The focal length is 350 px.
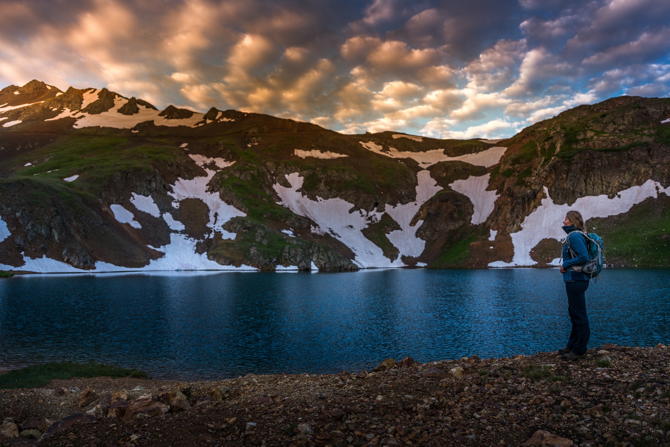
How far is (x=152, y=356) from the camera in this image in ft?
103

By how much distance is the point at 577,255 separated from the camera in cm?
1359

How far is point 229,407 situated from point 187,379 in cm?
1458

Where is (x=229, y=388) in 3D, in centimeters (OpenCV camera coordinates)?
(-525, 826, 1773)

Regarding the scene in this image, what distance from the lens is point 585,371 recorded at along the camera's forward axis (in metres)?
12.4

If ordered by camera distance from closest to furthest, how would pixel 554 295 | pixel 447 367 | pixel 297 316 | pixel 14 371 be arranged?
pixel 447 367
pixel 14 371
pixel 297 316
pixel 554 295

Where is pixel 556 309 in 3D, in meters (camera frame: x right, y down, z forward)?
(29.69, 11.60, 47.59)

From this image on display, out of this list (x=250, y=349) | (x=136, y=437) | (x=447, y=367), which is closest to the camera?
(x=136, y=437)

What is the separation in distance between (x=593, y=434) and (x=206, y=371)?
2591 cm

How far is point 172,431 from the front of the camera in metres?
11.2

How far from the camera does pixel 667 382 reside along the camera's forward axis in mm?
10742

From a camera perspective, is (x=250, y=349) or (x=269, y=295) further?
(x=269, y=295)

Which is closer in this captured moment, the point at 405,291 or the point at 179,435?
the point at 179,435

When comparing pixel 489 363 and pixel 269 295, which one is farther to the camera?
pixel 269 295

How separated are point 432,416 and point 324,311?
42114 mm

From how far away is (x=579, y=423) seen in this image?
8852 millimetres

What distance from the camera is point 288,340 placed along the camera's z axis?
118 feet

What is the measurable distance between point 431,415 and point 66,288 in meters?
86.3

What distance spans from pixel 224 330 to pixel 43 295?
4465cm

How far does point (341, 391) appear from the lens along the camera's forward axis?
14453 millimetres

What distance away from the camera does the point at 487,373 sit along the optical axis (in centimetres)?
1414

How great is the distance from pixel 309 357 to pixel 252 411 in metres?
18.5

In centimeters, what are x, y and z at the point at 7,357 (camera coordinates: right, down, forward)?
(-2748, 1122, 2977)
